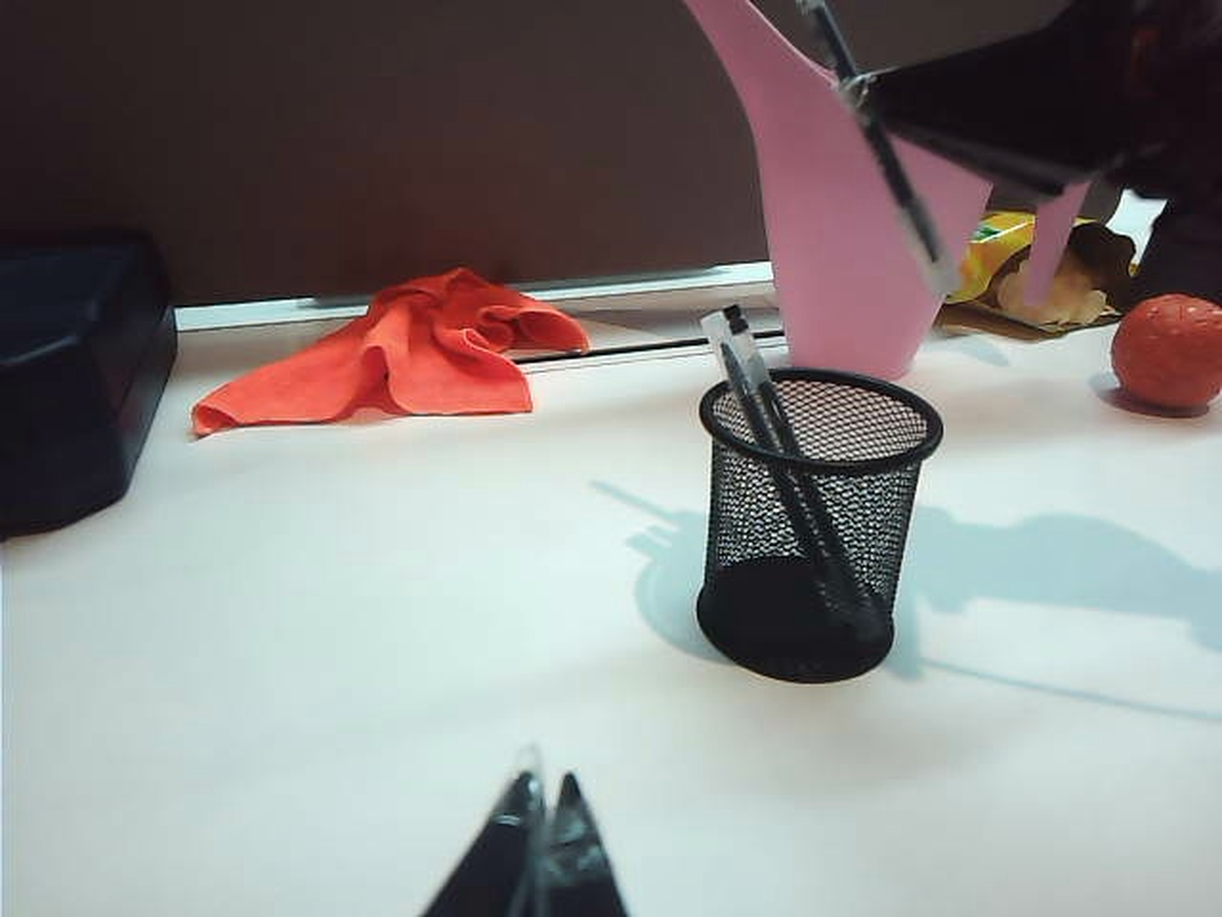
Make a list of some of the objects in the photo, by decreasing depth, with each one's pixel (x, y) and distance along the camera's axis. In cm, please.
- yellow snack bag: [1093, 276]; 72.6 cm
- orange cloth: [426, 344]; 61.0 cm
- pink plastic pitcher: [852, 291]; 56.3 cm
- red ball: [1167, 350]; 53.8 cm
- black box: [88, 339]; 42.5 cm
- black mesh pen holder: [806, 539]; 31.1 cm

